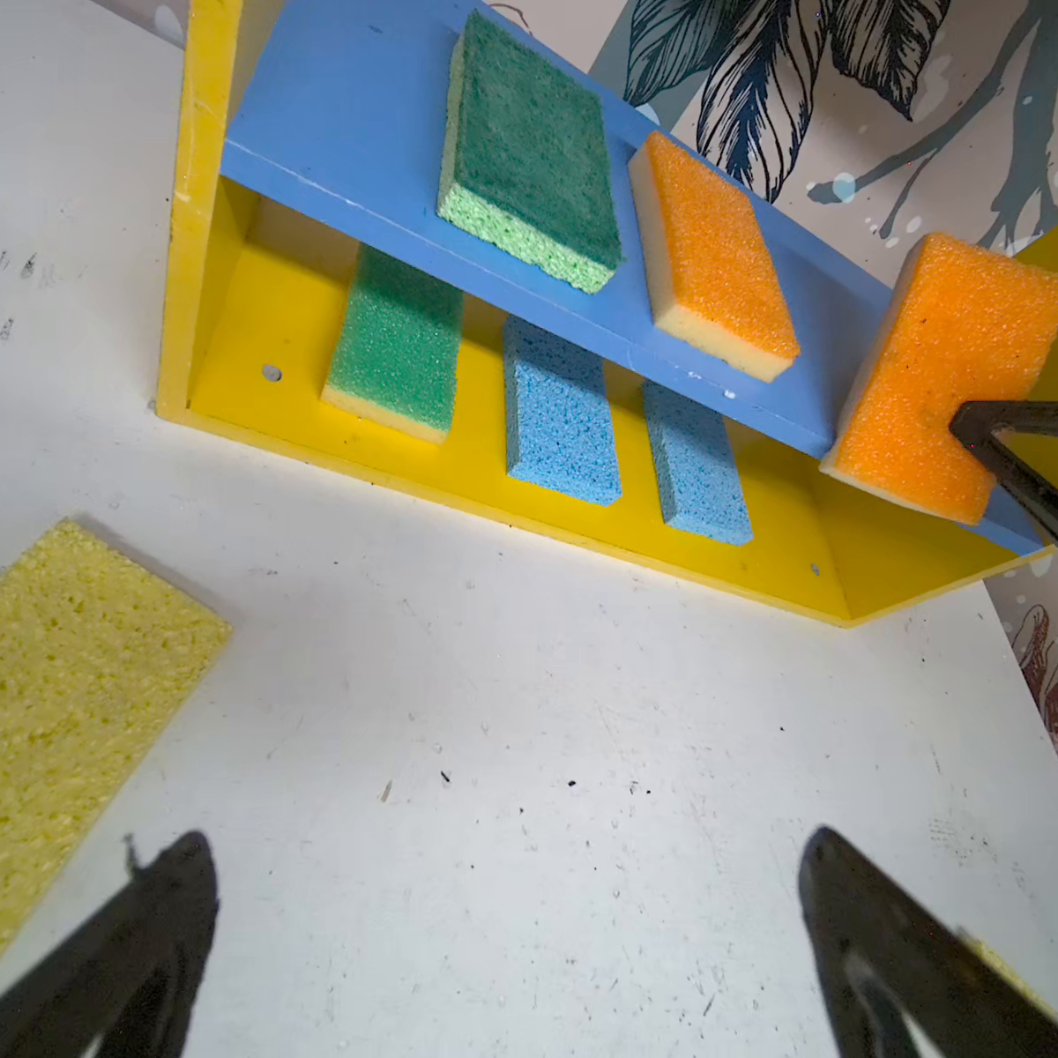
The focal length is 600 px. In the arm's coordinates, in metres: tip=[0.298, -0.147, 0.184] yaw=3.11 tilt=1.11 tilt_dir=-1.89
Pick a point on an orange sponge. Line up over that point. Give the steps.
Orange sponge: at (976, 310)
Spot straight below the gripper: (267, 899)
Error right in the picture ≈ 0.234 m
Error up in the picture ≈ 0.218 m
Picture right, in the arm's axes = (cos(yaw), sin(yaw)) = (cos(3.11), sin(3.11)) = (-1.000, 0.032)
Picture up, in the arm's axes = (-sin(yaw), cos(yaw)) = (-0.032, -1.000)
Move = error right × picture right + error up × picture up = 0.234 × (-1.000, 0.032) + 0.218 × (-0.032, -1.000) = (-0.241, -0.211) m
New position = tip + move = (0.298, -0.147) + (-0.241, -0.211) = (0.057, -0.358) m
Length of the move = √((-0.241)² + (-0.211)²) = 0.320 m
Lined up before moving (within 0.02 m)? 0.320 ≥ 0.02, so no
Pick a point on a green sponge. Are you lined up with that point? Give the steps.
Green sponge: at (399, 339)
Spot straight below the gripper: (267, 899)
Error right in the picture ≈ 0.014 m
Error up in the picture ≈ 0.252 m
Picture right, in the arm's axes = (cos(yaw), sin(yaw)) = (cos(3.11), sin(3.11)) = (-1.000, 0.032)
Picture up, in the arm's axes = (-sin(yaw), cos(yaw)) = (-0.032, -1.000)
Move = error right × picture right + error up × picture up = 0.014 × (-1.000, 0.032) + 0.252 × (-0.032, -1.000) = (-0.022, -0.252) m
New position = tip + move = (0.298, -0.147) + (-0.022, -0.252) = (0.276, -0.399) m
Length of the move = √((-0.022)² + (-0.252)²) = 0.253 m
Lined up (within 0.02 m)? 0.253 ≥ 0.02, so no
